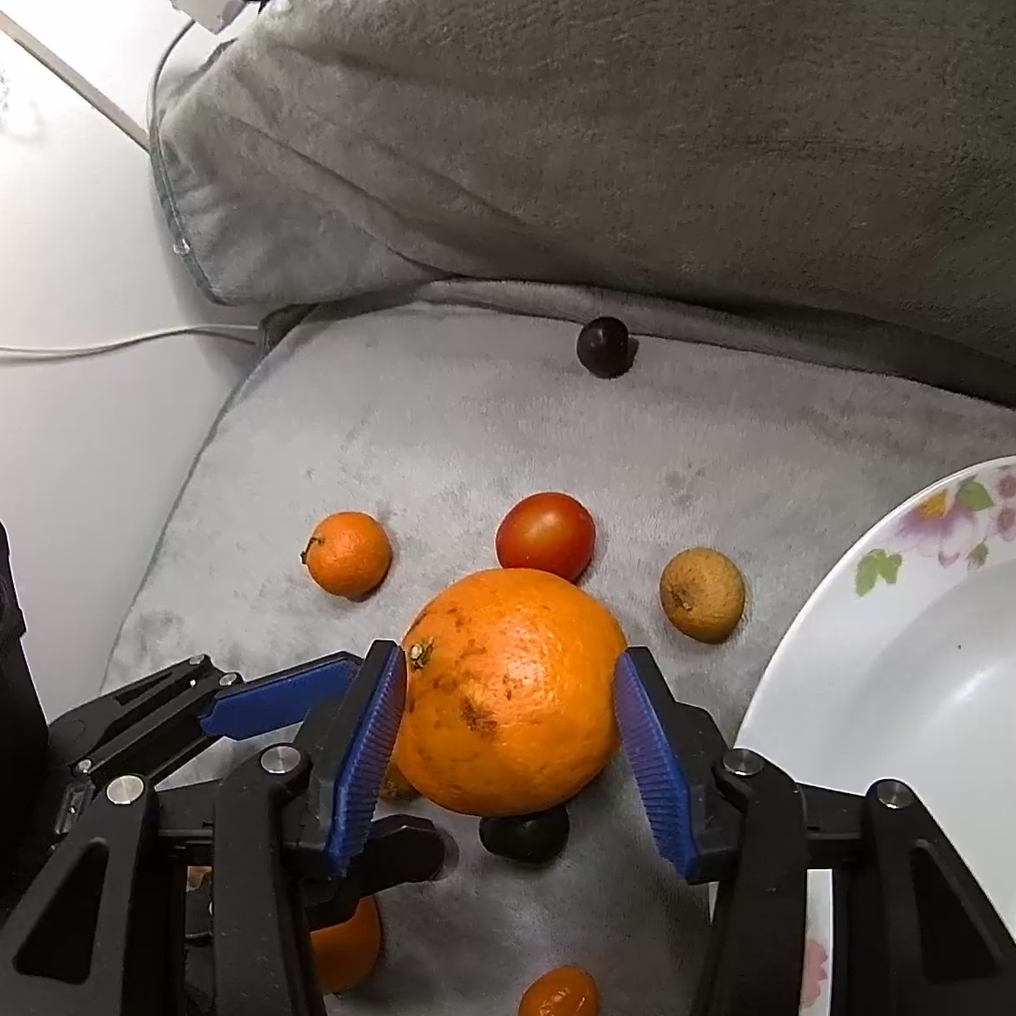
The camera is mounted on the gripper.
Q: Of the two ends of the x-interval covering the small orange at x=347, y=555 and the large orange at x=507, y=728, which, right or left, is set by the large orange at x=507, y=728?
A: right
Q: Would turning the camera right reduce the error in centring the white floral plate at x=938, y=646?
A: yes
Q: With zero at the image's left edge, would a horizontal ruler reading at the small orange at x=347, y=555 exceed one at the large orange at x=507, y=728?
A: no
